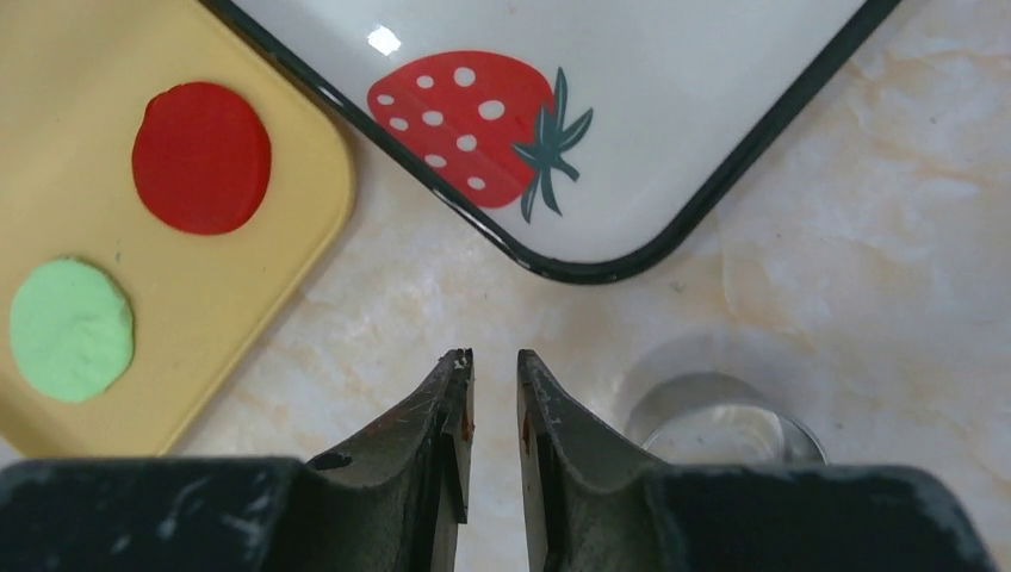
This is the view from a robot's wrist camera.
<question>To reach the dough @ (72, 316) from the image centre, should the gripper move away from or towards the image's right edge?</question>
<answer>Away from.</answer>
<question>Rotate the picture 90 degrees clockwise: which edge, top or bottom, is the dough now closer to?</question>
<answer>Top.</answer>
